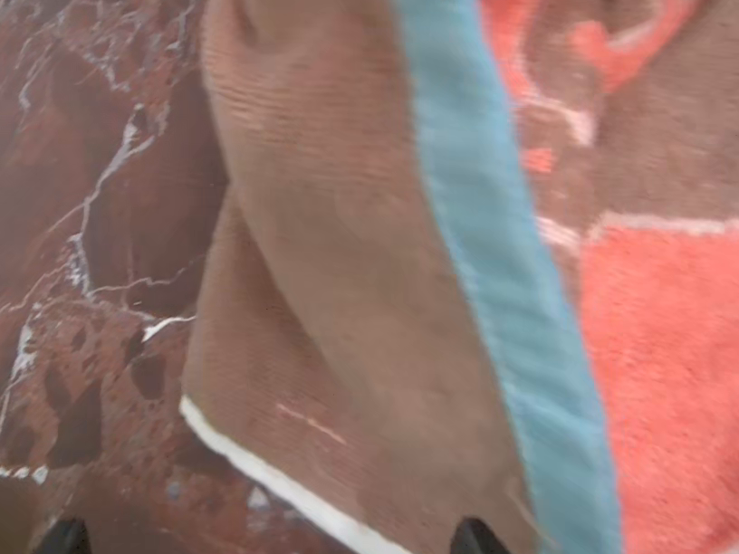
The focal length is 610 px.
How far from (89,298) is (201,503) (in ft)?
0.29

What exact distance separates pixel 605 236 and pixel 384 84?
0.09m

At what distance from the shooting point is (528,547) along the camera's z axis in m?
0.13

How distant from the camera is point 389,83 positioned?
0.09 metres

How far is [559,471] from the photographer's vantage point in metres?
0.11

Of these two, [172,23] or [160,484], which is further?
[172,23]

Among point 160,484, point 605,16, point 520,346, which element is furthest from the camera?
point 160,484

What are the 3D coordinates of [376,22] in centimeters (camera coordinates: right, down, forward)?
(0.1, -3.4, 8.4)

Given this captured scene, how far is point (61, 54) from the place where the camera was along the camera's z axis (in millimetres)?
280

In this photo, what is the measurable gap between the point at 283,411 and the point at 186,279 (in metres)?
0.07

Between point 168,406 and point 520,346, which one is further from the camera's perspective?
point 168,406

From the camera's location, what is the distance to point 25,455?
0.706 ft

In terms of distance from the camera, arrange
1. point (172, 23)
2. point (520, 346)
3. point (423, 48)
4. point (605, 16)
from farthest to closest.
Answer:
point (172, 23), point (605, 16), point (520, 346), point (423, 48)

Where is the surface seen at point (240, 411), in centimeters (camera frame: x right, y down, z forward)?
(-3.8, 3.5, 17.4)

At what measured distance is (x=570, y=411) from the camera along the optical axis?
0.350 ft

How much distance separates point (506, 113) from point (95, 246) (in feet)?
0.65

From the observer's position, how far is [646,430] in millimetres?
156

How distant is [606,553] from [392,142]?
7.6 centimetres

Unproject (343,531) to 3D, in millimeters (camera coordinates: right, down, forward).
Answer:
(-8, 61, 166)

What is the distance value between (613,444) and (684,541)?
0.02 m

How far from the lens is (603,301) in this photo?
164mm

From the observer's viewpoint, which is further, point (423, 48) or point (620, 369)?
point (620, 369)

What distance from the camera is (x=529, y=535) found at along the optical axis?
12.8 centimetres
